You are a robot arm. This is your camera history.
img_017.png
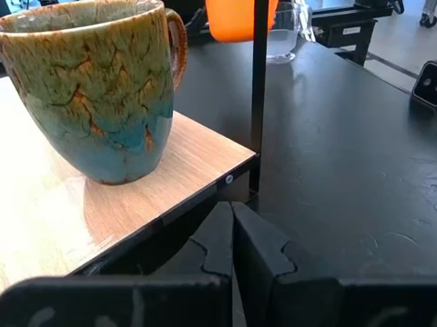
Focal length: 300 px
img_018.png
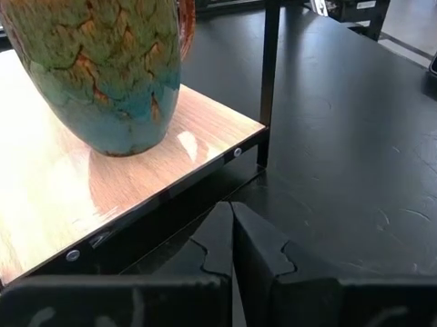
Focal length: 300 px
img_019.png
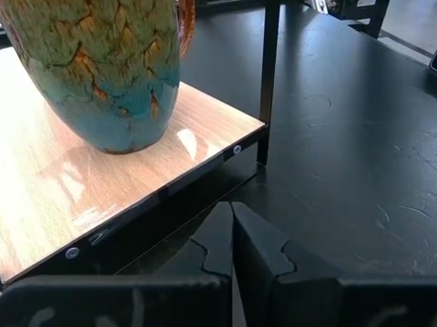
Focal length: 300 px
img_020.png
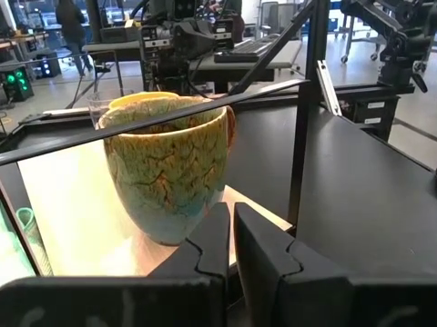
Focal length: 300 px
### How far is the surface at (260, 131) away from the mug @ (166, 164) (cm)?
43.3 centimeters

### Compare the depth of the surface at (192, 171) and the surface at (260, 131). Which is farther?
the surface at (260, 131)

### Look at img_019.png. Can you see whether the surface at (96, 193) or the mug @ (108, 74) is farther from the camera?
the surface at (96, 193)

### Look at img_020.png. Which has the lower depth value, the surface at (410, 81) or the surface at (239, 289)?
the surface at (239, 289)

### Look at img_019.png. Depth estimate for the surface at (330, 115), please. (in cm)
32.1 centimeters

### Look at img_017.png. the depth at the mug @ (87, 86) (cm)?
15.4 centimeters

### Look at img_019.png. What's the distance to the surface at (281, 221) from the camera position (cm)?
22.1 centimeters

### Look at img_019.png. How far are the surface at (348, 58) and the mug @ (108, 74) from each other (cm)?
37.5 centimeters

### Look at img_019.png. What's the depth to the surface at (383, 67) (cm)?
39.6 centimeters

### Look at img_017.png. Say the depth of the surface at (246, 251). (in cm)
7.8 centimeters

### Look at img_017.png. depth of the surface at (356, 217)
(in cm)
24.5 centimeters

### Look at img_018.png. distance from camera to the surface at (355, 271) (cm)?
19.1 centimeters

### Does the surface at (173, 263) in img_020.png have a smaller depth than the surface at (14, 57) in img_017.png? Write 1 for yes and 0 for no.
1

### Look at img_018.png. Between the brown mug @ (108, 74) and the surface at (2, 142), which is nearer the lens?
the brown mug @ (108, 74)

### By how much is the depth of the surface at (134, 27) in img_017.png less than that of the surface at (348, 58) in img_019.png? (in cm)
27.2 centimeters

